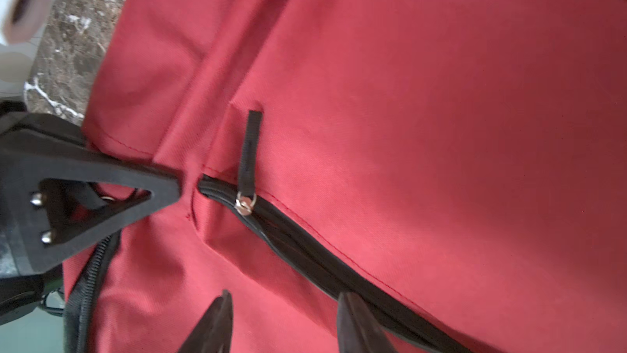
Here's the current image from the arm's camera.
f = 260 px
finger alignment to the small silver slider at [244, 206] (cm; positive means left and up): [2.3, 0.4]
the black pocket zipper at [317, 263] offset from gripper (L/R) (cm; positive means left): -1.7
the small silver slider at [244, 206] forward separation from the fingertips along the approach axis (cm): 5.3
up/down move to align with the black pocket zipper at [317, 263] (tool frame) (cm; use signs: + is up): -2.3
